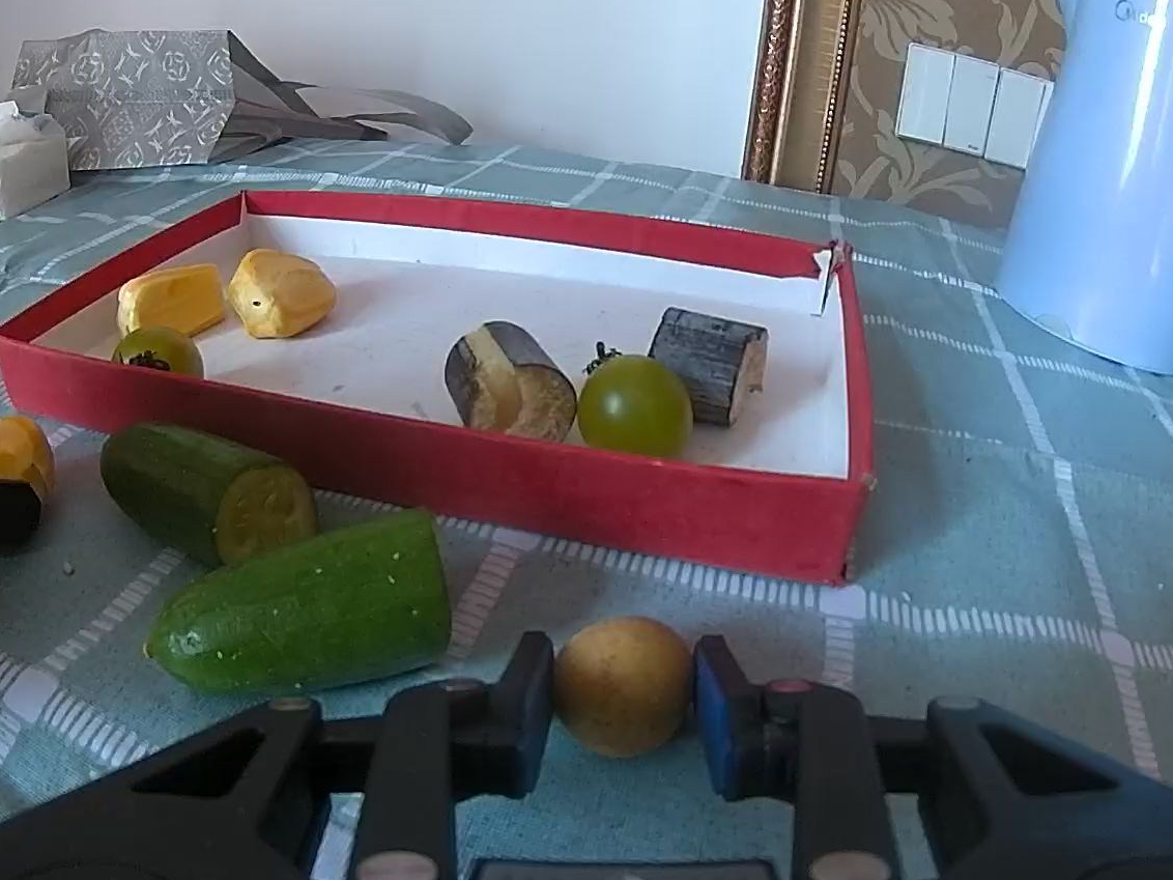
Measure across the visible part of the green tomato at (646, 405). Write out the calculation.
Real span ≈ 3.3 cm
Edge pixels: (581, 394), (691, 413)
Span in the image = √((691 - 581)² + (413 - 394)²) = 112 px
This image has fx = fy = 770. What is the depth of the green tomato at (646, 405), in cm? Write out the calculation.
Distance = focal length · real span / span in the image = 770 · 3.3 / 112 = 22.7 cm
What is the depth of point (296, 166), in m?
0.56
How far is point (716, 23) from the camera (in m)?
0.70
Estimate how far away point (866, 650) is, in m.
0.19
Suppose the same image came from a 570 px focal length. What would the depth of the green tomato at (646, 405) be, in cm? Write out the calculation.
Distance = focal length · real span / span in the image = 570 · 3.3 / 112 = 16.8 cm
